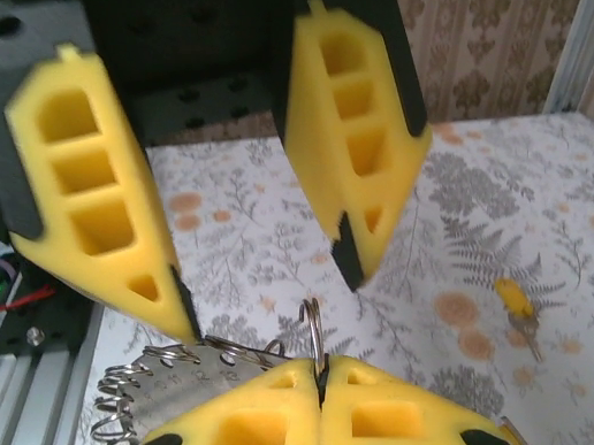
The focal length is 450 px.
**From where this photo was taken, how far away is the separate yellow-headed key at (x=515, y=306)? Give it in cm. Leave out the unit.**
40.6

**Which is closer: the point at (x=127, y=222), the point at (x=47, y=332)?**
point at (x=127, y=222)

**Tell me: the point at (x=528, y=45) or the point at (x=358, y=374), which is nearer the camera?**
point at (x=358, y=374)

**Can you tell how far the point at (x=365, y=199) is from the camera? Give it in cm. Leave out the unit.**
10.2

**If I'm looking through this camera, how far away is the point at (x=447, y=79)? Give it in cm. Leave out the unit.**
74.3

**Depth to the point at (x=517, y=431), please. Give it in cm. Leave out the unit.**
32.2

